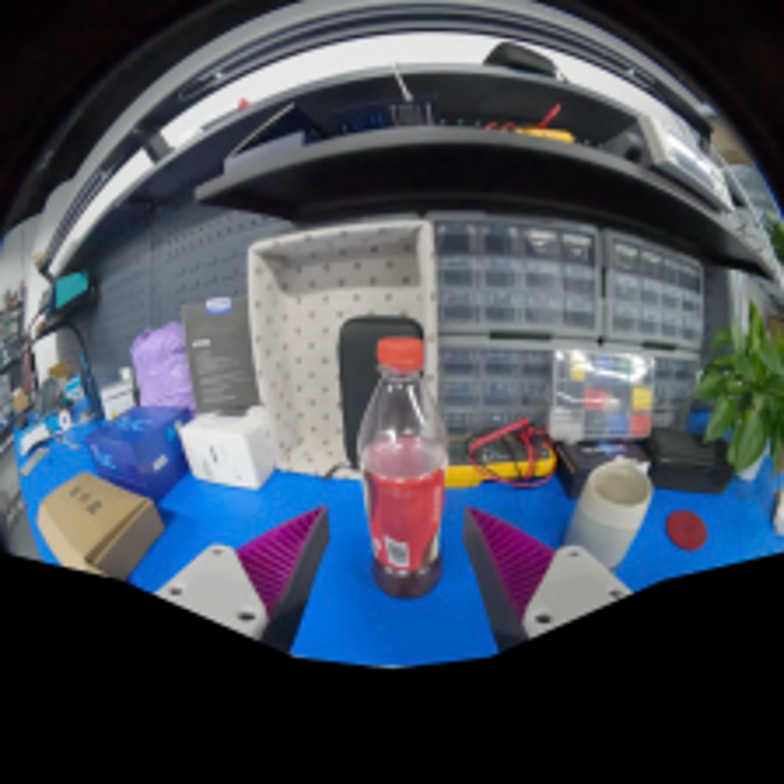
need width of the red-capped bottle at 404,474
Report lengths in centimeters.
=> That'd be about 5.8 cm.
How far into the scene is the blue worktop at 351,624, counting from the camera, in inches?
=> 8.9 in or so.
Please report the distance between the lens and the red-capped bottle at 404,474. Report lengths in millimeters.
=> Maybe 205 mm.
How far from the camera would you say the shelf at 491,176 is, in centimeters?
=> About 34.8 cm from the camera.
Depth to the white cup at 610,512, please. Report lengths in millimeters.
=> I'd say 208 mm.
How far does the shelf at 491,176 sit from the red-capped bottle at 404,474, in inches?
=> Best guess: 16.5 in.
